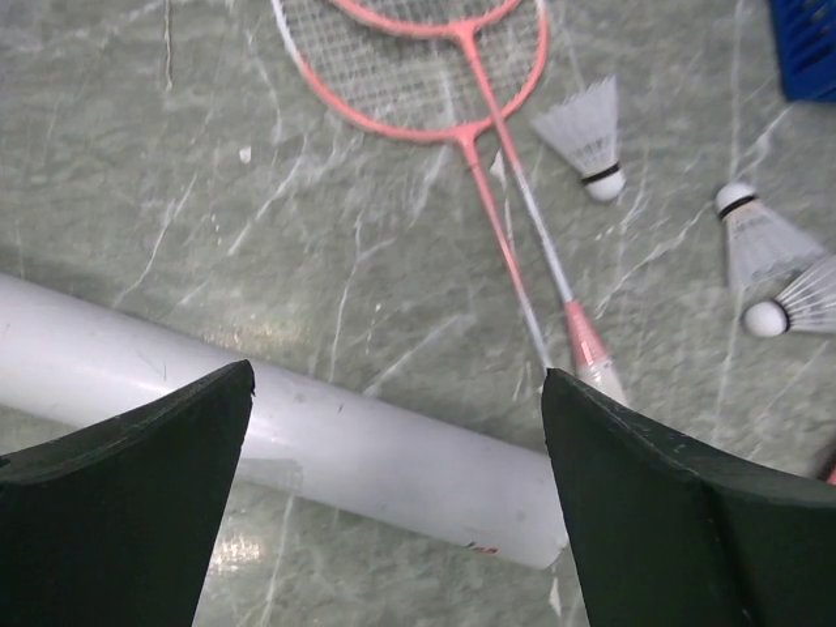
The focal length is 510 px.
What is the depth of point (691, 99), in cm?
41.0
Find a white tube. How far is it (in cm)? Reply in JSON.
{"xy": [80, 362], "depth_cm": 24.9}
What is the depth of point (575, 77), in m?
0.393
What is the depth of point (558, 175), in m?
0.380
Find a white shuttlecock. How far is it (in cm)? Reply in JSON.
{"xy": [579, 127], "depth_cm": 34.9}
